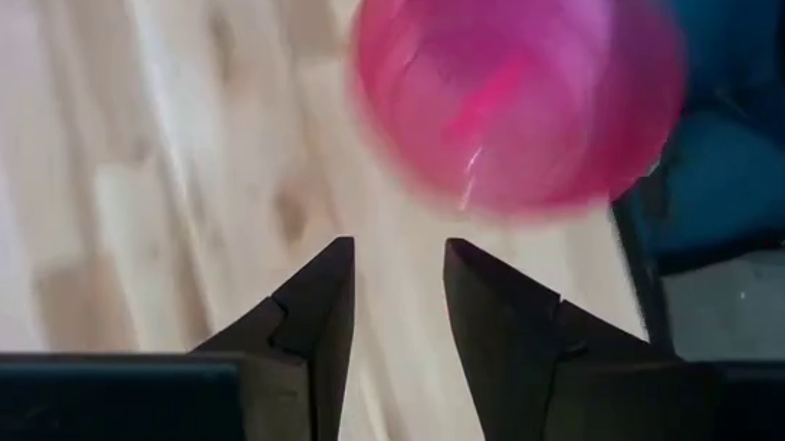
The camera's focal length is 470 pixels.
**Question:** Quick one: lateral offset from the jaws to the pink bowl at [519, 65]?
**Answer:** Lining my fingers up with the pink bowl at [519, 65] takes a sideways move of 5.7 centimetres right.

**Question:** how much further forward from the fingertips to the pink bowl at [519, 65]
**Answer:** In the pointing direction, the distance still to close between the jaws and the pink bowl at [519, 65] is 10.7 centimetres.

